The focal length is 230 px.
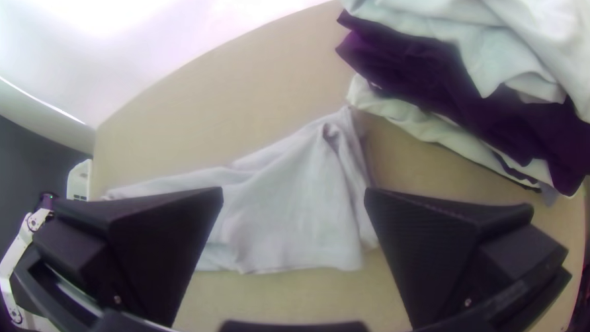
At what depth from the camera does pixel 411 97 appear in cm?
19.0

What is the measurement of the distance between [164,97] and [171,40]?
7.16 inches

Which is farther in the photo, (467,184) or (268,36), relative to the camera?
(268,36)

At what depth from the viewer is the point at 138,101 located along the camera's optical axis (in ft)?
1.647

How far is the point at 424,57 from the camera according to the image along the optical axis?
0.140m

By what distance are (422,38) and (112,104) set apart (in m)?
1.012

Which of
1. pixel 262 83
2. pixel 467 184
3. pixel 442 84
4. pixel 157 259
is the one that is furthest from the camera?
pixel 262 83

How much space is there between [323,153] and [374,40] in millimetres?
129

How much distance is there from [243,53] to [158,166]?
285mm

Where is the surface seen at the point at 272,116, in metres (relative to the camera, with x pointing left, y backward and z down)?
(0.033, -0.330, -0.073)

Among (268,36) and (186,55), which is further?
(186,55)

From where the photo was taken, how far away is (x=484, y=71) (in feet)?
0.361

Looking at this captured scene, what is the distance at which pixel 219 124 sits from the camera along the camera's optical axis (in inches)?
14.41

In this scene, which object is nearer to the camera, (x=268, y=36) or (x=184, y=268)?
(x=184, y=268)

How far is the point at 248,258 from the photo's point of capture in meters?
0.289

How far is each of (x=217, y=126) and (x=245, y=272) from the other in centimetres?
23.8

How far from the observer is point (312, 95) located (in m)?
0.315

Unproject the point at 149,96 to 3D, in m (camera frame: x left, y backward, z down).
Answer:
(0.380, -0.482, -0.167)

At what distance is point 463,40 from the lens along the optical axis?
0.106 m

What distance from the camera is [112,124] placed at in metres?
0.551

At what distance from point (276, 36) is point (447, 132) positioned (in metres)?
0.328

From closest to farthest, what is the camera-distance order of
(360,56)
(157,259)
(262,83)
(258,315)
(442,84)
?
1. (157,259)
2. (442,84)
3. (360,56)
4. (258,315)
5. (262,83)

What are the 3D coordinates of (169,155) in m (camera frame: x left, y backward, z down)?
(0.246, -0.399, -0.014)
